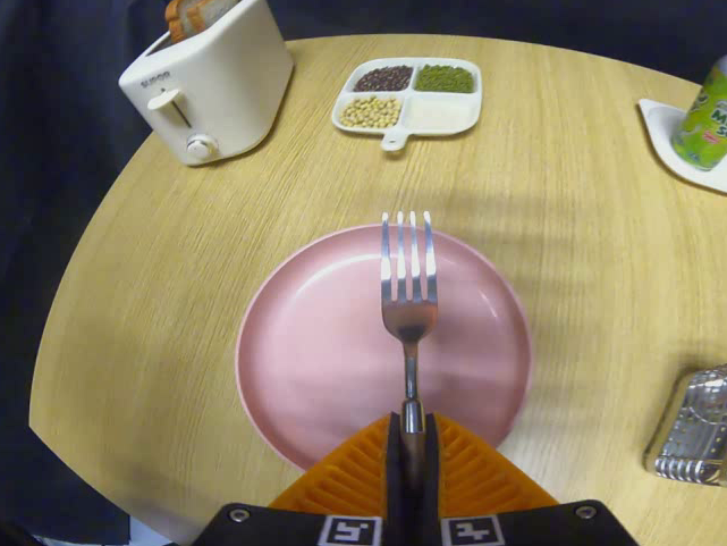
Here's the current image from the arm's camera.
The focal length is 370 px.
measured depth of the white coaster seen at [723, 179] (centimetres) = 23.9
the pink plate seen at [314, 355] distance from lens (centimetres) = 26.1
more remote of the spot at pixel [606, 488] and the spot at pixel [235, 476] = spot at pixel [235, 476]
closer: the spot at pixel [448, 317] or the spot at pixel [361, 30] = spot at pixel [448, 317]
the spot at pixel [571, 346] rearward offset from the spot at pixel [419, 450] (centimetres) = 11.1
d(the spot at pixel [448, 317], the white coaster seen at [723, 179]) (centimetres) = 34.7
distance from the pink plate seen at [314, 355] to the spot at pixel [606, 488] (centimetres) = 23.8
